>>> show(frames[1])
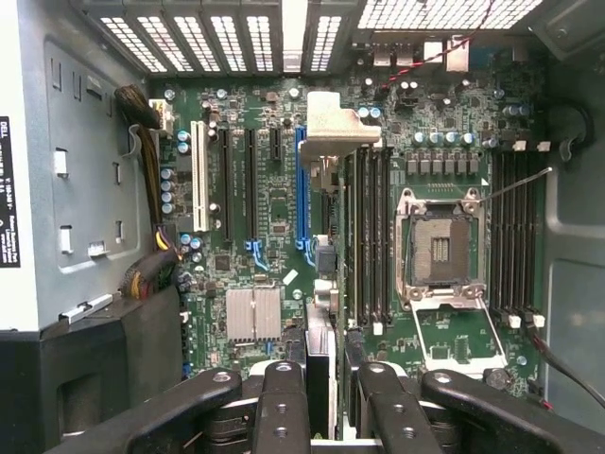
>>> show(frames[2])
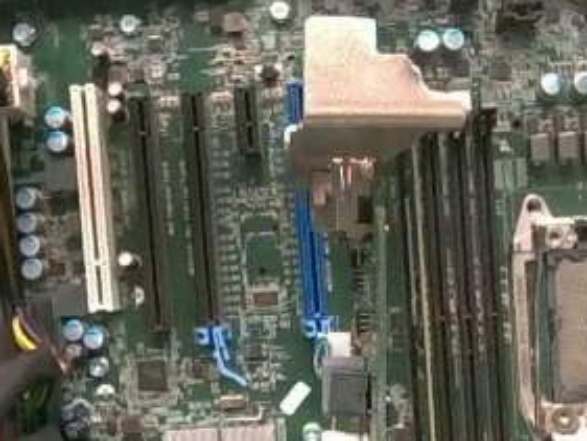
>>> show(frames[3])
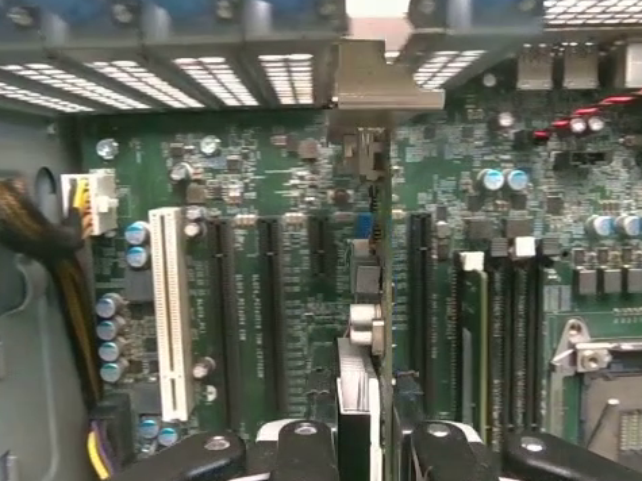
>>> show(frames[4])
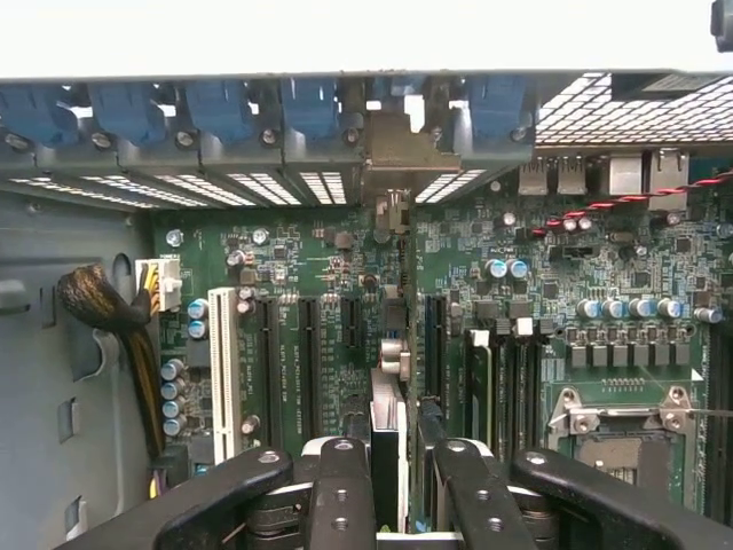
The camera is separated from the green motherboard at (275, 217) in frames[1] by 30.7cm.
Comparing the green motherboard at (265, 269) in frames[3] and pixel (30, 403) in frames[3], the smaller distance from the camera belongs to pixel (30, 403) in frames[3].
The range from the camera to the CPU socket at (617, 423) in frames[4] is 22.6cm.
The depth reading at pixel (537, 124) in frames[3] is 21.7cm.
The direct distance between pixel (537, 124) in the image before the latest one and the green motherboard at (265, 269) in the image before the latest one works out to 12.7cm.
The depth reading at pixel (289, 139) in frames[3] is 21.6cm.
